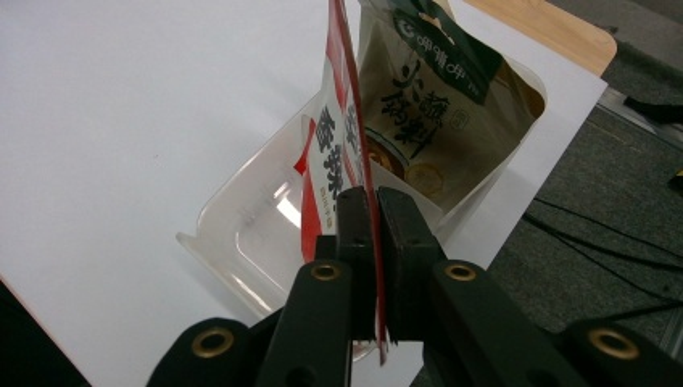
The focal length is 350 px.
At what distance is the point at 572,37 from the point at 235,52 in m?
0.379

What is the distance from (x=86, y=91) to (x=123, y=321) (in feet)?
0.748

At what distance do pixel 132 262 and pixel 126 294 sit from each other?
25 millimetres

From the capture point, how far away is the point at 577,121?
1.097 feet

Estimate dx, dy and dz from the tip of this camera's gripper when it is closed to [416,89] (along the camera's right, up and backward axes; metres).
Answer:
(0.037, 0.069, -0.100)

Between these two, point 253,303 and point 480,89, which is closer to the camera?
point 480,89

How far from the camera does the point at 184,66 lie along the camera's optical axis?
0.352 meters

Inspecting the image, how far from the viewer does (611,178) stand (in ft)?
3.300

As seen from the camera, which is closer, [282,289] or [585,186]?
[282,289]

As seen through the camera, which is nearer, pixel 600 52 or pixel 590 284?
pixel 600 52

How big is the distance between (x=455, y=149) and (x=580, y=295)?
91.1 cm

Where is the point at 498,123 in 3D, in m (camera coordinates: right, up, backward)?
(0.082, 0.036, -0.181)

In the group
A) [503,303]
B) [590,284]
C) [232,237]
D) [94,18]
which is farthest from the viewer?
[590,284]

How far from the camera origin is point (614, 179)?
1003 mm

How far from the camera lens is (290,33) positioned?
36.9 cm

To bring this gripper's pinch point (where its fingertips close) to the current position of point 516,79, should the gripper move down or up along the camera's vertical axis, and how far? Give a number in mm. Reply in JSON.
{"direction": "up", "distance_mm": 54}

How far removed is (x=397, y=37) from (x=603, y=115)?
1.198 m

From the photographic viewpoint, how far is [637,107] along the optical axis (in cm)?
106.9

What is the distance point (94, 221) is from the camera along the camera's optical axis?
0.289 metres

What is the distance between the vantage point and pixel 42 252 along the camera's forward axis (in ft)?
0.917

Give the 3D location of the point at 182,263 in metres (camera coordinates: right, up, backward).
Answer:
(-0.125, -0.056, -0.277)

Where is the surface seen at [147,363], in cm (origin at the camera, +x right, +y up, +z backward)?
(-13.9, -12.2, -24.9)

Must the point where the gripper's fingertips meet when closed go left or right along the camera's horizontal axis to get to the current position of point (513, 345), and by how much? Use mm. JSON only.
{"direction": "right", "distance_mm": 17}

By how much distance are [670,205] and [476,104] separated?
1165 mm

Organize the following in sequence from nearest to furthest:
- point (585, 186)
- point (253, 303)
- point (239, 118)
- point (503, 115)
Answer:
point (503, 115)
point (253, 303)
point (239, 118)
point (585, 186)

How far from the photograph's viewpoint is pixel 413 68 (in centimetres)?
20.5

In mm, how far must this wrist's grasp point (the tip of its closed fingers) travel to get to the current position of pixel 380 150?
147
